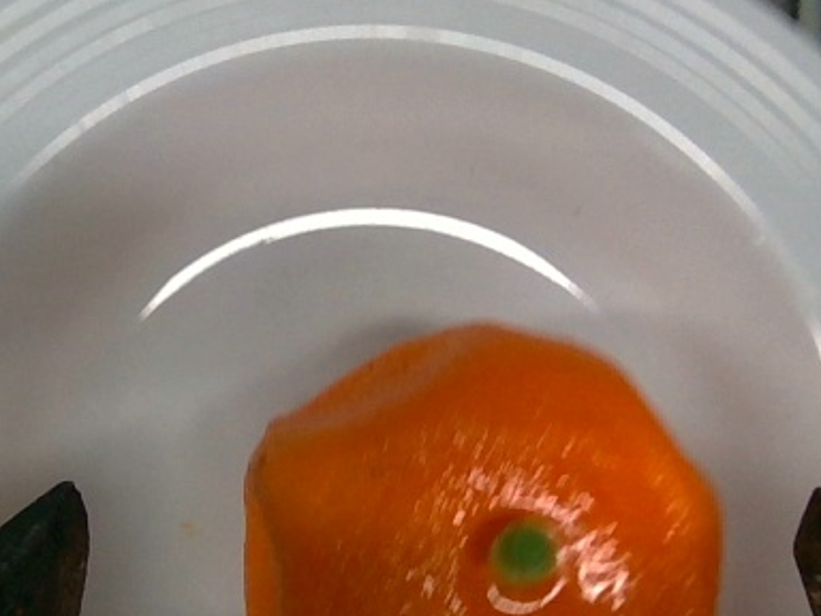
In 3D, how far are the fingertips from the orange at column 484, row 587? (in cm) About 1.0 cm from the orange at column 484, row 587.
